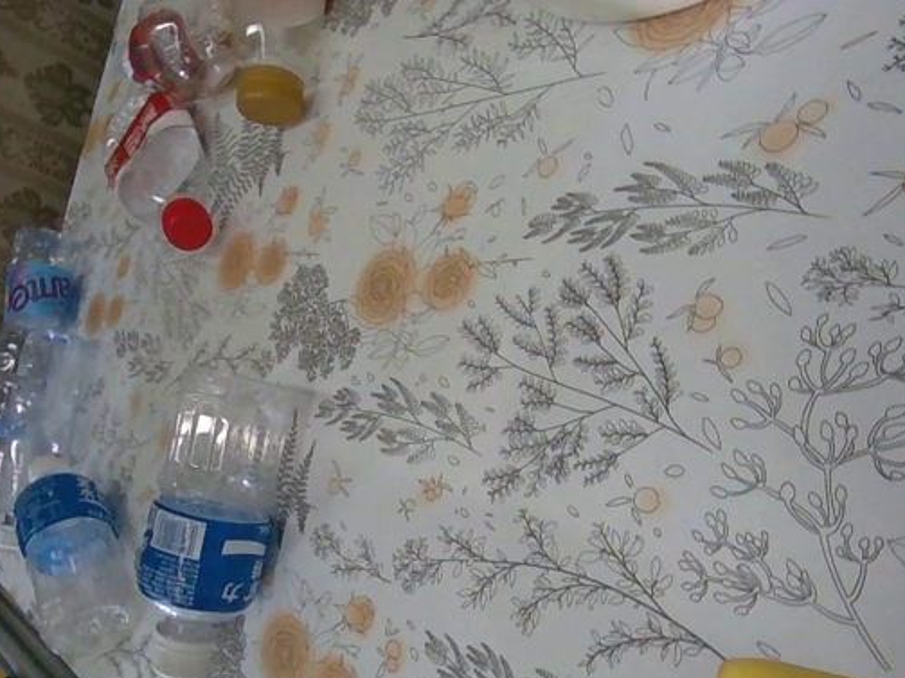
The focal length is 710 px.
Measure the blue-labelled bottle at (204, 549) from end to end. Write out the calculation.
Real size ≈ 17.5 cm
Opposite edges: (174, 677), (246, 380)
Size in the image = sqrt((246 - 174)^2 + (677 - 380)^2) = 306 px
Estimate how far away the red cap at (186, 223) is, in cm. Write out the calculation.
Real size ≈ 3.4 cm
Opposite edges: (167, 204), (205, 242)
Size in the image = sqrt((205 - 167)^2 + (242 - 204)^2) = 54 px
Depth = focal length * real size / size in the image = 710 * 3.4 / 54 = 44.7 cm
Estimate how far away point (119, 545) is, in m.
0.508
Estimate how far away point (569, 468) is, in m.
0.266
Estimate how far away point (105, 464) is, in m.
0.550
